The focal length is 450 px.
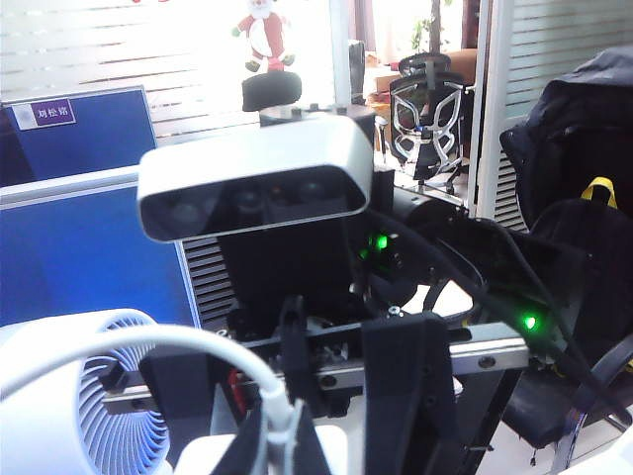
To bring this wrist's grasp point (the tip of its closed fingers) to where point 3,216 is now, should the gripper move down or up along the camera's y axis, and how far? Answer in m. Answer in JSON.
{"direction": "up", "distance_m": 0.067}

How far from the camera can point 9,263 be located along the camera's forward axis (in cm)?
61.4

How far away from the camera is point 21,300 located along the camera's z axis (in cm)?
64.2

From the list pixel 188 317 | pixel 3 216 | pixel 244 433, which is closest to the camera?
pixel 244 433

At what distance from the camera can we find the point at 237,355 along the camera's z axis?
0.294 ft

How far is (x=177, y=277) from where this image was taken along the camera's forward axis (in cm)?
71.6

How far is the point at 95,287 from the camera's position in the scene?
2.209ft

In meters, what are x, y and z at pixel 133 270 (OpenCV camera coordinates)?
(-0.291, 0.048, 0.683)

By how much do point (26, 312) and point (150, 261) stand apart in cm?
18.4

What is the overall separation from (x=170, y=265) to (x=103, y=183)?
15.8 cm

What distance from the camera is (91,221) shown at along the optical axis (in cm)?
63.0

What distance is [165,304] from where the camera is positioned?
28.66 inches

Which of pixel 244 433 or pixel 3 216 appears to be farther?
pixel 3 216

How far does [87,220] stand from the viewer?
2.060ft

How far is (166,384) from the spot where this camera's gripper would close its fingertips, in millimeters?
69

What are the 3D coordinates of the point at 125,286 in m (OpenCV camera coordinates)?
(-0.306, 0.073, 0.690)

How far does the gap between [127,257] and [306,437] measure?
25.83 inches

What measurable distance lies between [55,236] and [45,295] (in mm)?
96

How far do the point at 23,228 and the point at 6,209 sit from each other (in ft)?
0.103

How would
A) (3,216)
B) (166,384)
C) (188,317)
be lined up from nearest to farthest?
1. (166,384)
2. (3,216)
3. (188,317)

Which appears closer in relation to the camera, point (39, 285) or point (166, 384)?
point (166, 384)

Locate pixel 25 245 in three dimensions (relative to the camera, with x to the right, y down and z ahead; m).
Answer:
(-0.407, 0.010, 0.612)

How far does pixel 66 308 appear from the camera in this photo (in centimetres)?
67.0

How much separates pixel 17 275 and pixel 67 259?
0.219 ft

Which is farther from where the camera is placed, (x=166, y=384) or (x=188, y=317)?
(x=188, y=317)

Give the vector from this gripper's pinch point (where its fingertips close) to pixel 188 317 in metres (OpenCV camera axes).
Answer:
(-0.220, 0.094, 0.659)
